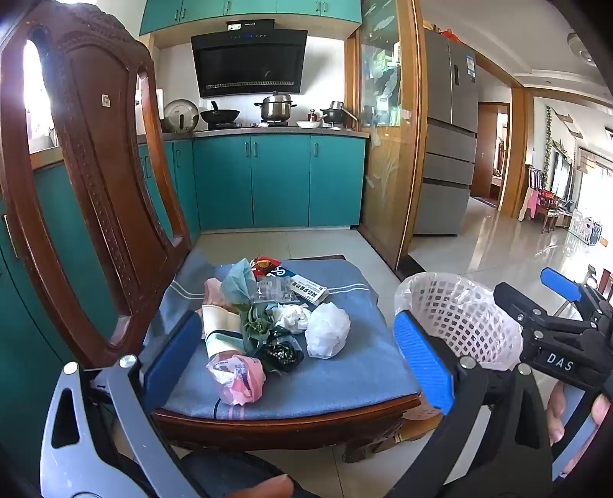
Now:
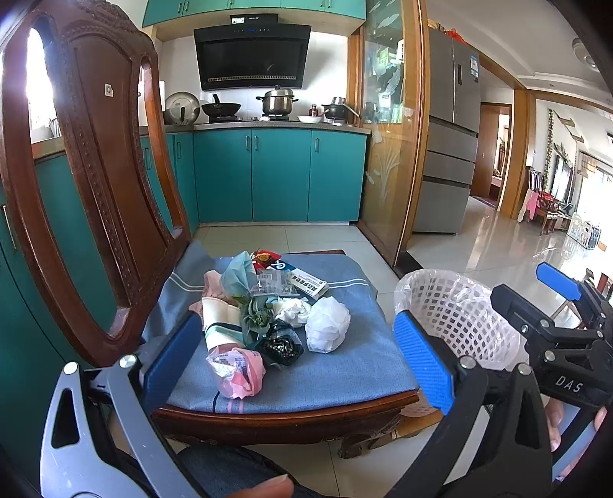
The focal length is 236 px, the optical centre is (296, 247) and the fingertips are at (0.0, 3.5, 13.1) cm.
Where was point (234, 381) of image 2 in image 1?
[235, 387]
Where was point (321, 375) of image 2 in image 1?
[321, 381]
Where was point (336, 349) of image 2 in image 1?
[336, 354]
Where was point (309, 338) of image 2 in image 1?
[309, 344]
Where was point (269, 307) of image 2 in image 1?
[269, 314]
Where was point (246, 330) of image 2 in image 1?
[247, 337]
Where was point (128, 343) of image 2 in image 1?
[129, 351]
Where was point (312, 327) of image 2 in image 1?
[312, 333]
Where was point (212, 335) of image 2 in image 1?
[212, 342]
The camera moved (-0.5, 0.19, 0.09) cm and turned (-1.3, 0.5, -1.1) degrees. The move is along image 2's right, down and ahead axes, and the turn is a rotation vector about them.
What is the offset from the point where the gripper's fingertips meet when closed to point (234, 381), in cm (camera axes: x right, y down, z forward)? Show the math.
Match in image 1: (235, 387)
Lens distortion: too large to triangulate
Estimated depth ≈ 22.1 cm
Right of the camera ≈ -6.8 cm
Down from the camera ≈ 14.6 cm
From the fingertips = (right, down, depth) - fingertips = (-6.8, 14.6, 22.1) - (0.0, 3.5, 13.1) = (-6.8, 11.1, 9.0) cm
Would closing now pinch that exact spot? no
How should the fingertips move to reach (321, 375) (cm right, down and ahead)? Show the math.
Match in image 1: (321, 381)
Lens distortion: too large to triangulate
Estimated depth ≈ 29.4 cm
Right of the camera ≈ 3.4 cm
Down from the camera ≈ 18.0 cm
From the fingertips = (right, down, depth) - fingertips = (3.4, 18.0, 29.4) - (0.0, 3.5, 13.1) = (3.4, 14.5, 16.3) cm
Would closing now pinch that exact spot? no
